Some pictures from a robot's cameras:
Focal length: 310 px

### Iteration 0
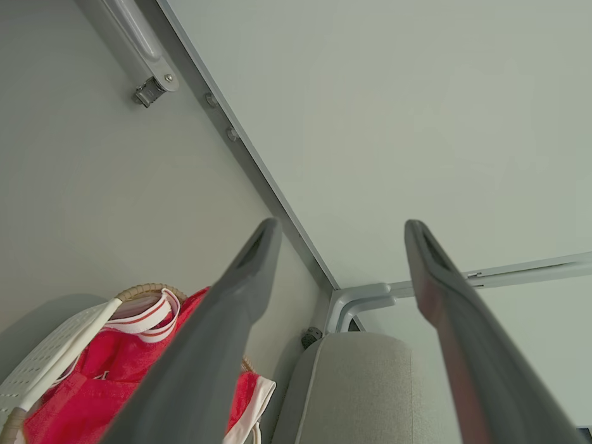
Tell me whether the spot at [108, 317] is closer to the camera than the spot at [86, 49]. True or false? true
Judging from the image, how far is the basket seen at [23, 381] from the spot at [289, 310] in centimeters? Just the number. 61.8
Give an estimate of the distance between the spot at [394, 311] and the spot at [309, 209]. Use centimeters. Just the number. 46.1

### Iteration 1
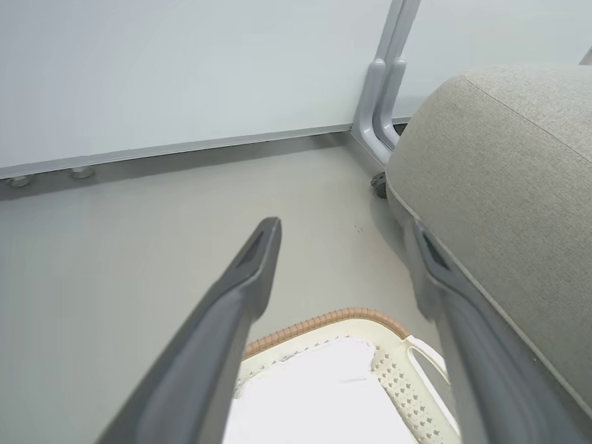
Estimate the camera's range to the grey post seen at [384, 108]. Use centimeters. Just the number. 72.2
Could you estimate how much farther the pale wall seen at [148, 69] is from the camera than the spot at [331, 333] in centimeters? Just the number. 12.4
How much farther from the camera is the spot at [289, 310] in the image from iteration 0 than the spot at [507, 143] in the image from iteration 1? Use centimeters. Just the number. 51.0
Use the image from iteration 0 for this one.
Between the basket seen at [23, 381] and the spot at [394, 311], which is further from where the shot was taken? spot at [394, 311]
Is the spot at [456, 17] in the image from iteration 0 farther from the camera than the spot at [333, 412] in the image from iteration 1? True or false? true
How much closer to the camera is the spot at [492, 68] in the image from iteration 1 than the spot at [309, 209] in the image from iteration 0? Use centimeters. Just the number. 39.6
